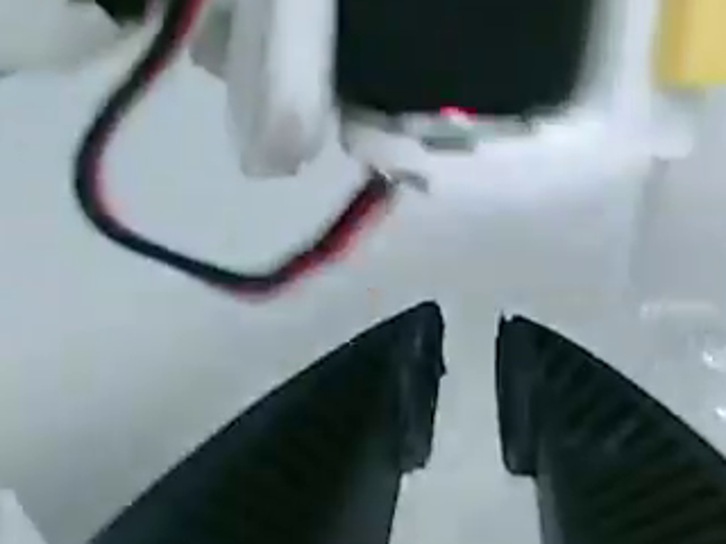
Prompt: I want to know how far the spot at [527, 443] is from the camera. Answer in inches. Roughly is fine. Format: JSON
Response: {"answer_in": 5}

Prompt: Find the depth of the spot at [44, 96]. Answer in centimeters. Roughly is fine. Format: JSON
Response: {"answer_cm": 58}

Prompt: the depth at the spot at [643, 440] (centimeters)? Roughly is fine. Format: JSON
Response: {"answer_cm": 11}

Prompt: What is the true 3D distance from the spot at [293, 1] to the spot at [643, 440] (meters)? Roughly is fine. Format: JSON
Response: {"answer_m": 0.06}

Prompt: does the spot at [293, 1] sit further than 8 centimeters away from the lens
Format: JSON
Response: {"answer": true}

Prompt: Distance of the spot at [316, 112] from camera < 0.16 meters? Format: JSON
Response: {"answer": true}

